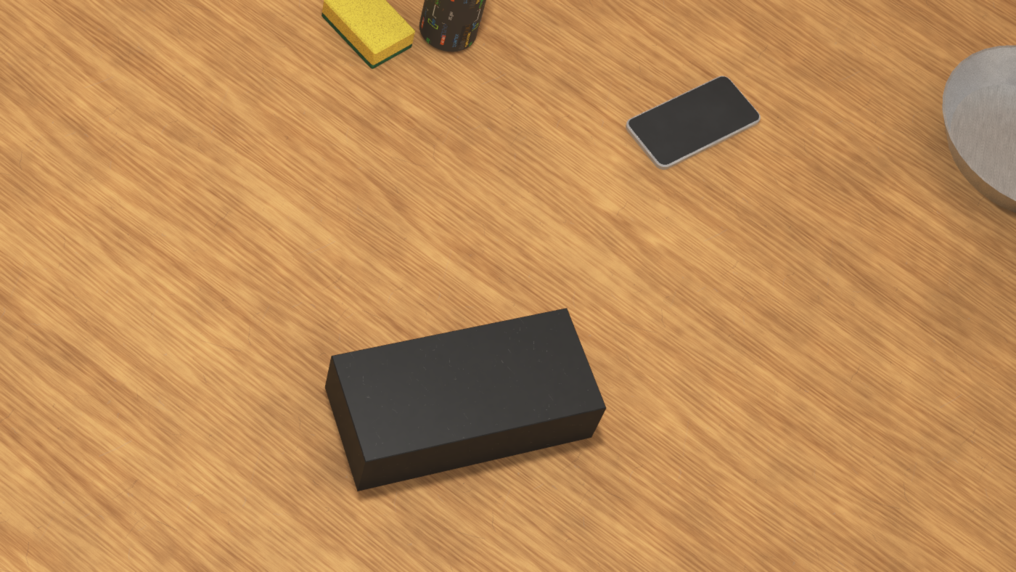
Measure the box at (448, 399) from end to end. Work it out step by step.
Actual size ≈ 25.1 cm
Endpoints: (337, 425), (589, 367)
Apparent size = sqrt((589 - 337)^2 + (425 - 367)^2) = 259 px
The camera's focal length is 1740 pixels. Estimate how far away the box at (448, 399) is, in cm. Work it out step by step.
Distance from the camera = focal length * actual size / apparent size = 1740 * 25.1 / 259 = 168.6 cm
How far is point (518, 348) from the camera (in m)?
1.70
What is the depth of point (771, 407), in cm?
179.4
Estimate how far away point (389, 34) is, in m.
1.92
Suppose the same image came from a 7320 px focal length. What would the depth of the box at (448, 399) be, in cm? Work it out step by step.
Distance from the camera = focal length * actual size / apparent size = 7320 * 25.1 / 259 = 709.4 cm
